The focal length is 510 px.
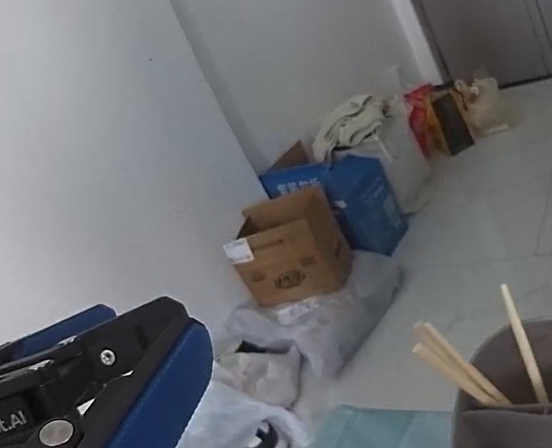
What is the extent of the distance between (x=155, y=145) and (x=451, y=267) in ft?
2.817

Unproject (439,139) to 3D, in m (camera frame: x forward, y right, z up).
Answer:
(1.964, 0.654, 0.342)

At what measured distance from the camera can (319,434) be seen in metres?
0.506

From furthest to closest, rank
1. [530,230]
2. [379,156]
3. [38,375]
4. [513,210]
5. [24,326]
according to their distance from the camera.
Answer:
1. [379,156]
2. [513,210]
3. [530,230]
4. [24,326]
5. [38,375]

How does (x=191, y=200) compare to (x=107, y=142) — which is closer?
(x=107, y=142)

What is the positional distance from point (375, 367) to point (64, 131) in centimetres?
90.5

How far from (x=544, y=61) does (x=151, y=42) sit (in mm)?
1918

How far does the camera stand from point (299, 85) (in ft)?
5.845

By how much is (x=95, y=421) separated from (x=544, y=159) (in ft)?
5.776

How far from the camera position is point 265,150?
1.619 meters

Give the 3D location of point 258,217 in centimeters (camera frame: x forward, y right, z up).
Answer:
(141.8, -4.8, 1.6)

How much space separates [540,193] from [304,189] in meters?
0.718

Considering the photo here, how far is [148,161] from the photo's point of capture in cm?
127.3

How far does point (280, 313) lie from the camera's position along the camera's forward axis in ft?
4.360

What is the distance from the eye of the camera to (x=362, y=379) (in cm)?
115.1

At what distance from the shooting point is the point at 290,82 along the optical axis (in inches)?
68.48

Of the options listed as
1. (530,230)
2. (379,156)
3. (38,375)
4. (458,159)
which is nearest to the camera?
(38,375)

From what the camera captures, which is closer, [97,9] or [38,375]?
[38,375]

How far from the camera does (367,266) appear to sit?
1366 millimetres

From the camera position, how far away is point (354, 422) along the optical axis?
0.496 metres

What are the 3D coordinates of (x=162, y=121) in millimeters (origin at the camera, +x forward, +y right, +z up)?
(1311, -307, 261)

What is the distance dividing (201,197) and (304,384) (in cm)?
55.8

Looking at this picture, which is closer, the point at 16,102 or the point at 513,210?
the point at 16,102
